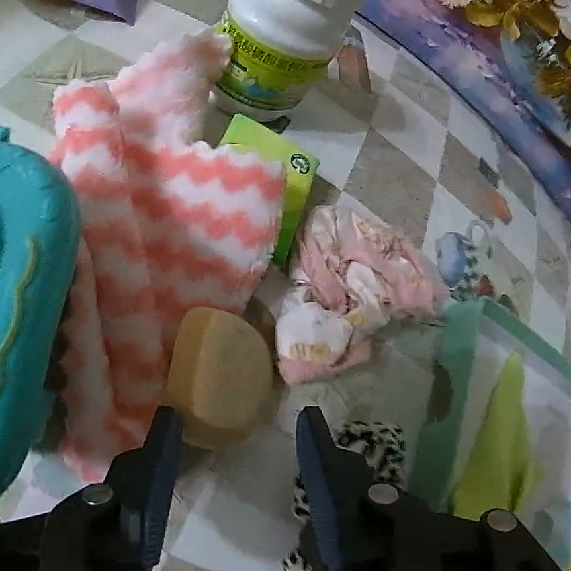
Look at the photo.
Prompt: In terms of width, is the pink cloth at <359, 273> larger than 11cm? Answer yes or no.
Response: No

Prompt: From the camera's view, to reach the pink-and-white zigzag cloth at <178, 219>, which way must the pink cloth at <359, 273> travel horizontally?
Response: left

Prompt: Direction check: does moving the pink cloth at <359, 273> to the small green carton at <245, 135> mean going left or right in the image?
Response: left

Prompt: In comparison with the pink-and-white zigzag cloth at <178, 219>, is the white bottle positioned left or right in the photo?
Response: right

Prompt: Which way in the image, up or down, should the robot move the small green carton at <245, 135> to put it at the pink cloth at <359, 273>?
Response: down

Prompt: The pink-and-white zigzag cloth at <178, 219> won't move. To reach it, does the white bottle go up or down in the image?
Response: down

